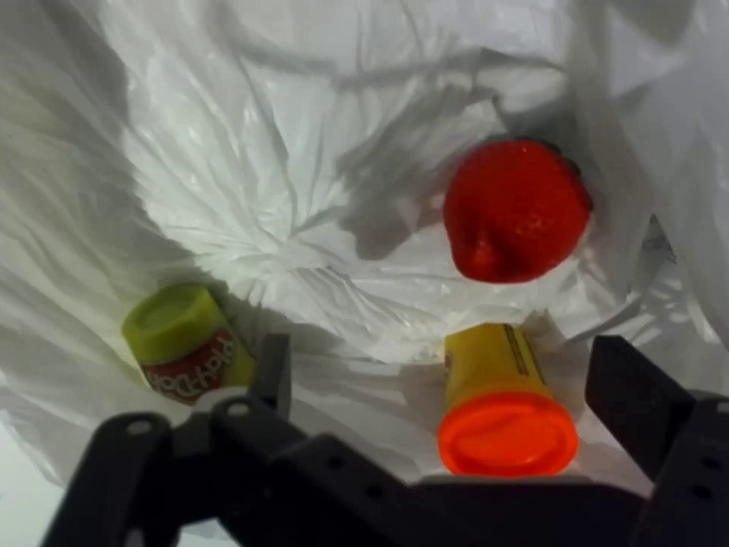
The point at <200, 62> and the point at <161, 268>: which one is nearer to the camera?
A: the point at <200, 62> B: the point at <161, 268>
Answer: A
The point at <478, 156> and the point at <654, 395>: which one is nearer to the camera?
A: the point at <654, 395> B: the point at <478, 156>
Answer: A
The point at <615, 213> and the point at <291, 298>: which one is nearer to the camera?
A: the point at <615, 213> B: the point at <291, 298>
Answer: A
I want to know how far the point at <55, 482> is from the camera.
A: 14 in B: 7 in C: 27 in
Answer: B
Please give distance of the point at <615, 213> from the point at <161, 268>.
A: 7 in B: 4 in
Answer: A
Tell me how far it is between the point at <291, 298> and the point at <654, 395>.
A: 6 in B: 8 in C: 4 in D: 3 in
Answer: A
